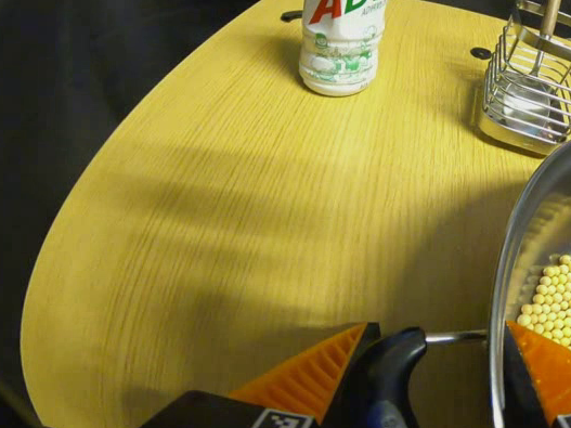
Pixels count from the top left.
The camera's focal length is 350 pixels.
Operator: Checking: how far is the surface at (368,164) from my camera right now, in centimeters?
Robot: 21.4
Operator: How far off is the surface at (418,208) from whoever took this picture, in centimeters?
Robot: 19.3
Operator: Let me know the depth of the tabletop @ (231,217). Report lengths in centimeters.
Robot: 19.7
Operator: what depth is the surface at (217,319) at
Report lengths in centimeters.
Robot: 16.4
Operator: In terms of distance from the camera, does the surface at (320,332) exceed the surface at (155,193)?
Robot: no
Operator: What is the depth value of the surface at (308,156), in centimeters?
Robot: 21.9
Operator: I'd like to know the distance between the surface at (155,193) and the tabletop @ (231,217). Report lengths in centimeters.
Robot: 5.5
Operator: What's the straight distance from the surface at (217,319) over to the surface at (320,332), in centimeters?
Robot: 5.1
